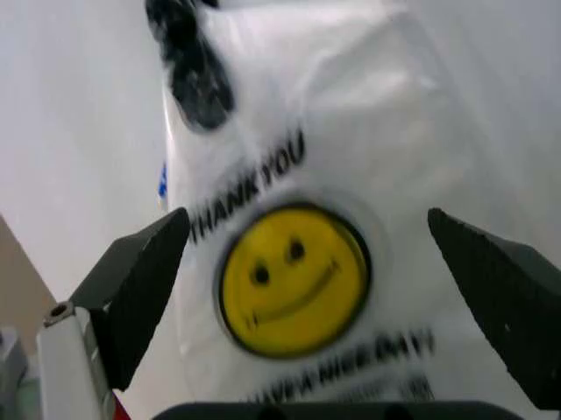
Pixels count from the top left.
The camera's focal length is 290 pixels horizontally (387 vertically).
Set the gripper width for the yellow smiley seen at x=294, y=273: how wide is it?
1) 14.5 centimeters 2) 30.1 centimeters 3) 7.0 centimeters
1
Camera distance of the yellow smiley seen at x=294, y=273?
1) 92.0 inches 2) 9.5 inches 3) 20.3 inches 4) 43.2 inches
2
